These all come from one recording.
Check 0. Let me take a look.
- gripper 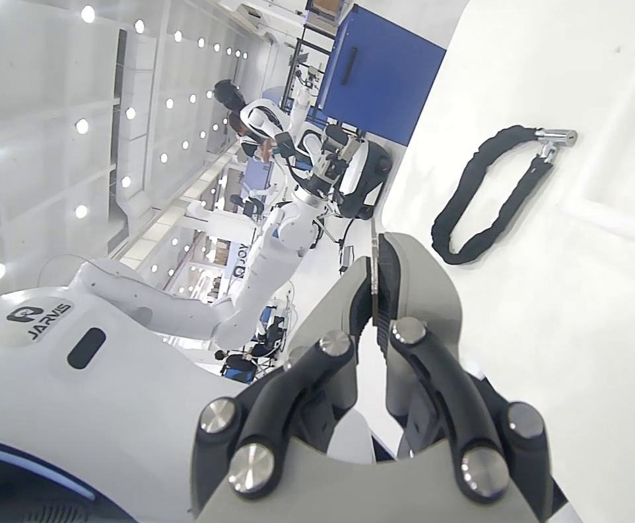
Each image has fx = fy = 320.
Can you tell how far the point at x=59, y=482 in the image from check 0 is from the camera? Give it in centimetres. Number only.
34.8
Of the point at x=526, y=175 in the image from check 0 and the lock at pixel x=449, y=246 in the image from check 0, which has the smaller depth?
point at x=526, y=175 in the image from check 0
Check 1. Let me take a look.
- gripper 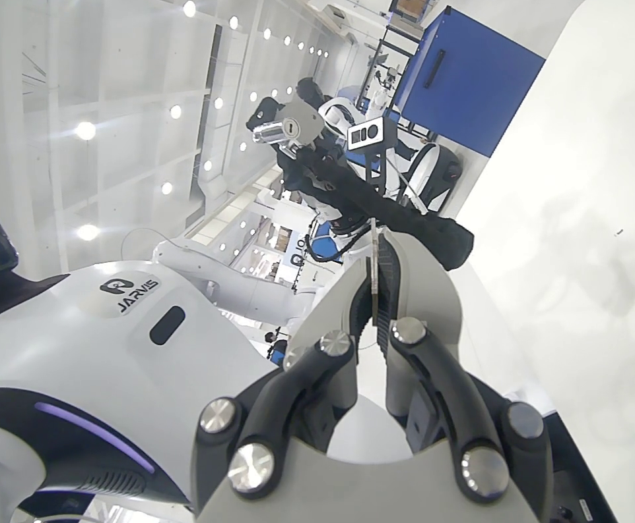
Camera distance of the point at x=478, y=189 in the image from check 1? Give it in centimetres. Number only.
73.9
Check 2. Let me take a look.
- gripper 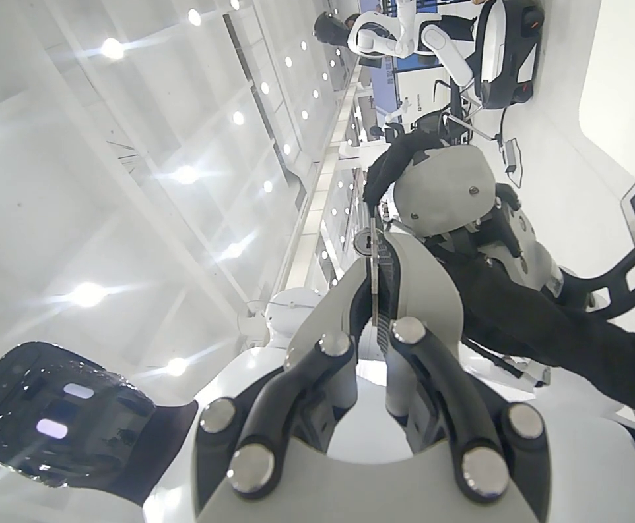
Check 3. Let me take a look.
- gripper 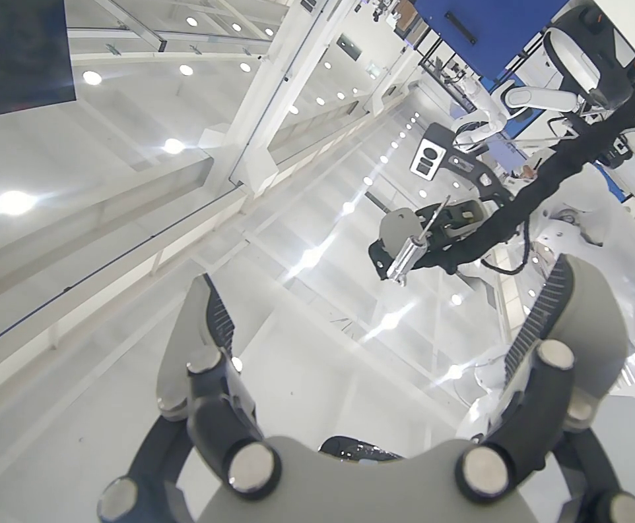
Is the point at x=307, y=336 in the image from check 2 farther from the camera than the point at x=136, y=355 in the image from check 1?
nope
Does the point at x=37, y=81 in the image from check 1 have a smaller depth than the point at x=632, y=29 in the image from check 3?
nope
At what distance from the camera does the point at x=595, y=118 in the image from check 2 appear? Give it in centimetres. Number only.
45.1
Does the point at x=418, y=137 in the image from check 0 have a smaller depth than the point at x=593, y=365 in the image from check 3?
nope
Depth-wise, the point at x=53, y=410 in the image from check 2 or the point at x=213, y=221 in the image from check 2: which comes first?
point at x=53, y=410 in the image from check 2
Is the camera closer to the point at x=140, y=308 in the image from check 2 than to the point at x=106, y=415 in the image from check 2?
nope
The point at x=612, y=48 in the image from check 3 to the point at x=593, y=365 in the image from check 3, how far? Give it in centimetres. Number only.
215.9
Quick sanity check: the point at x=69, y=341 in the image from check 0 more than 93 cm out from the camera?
nope
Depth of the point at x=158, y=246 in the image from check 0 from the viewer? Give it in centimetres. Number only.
572.6
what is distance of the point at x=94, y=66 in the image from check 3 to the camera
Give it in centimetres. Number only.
449.8
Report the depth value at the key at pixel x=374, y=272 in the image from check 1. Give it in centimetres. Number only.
11.5
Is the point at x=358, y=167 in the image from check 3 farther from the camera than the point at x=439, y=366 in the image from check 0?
yep
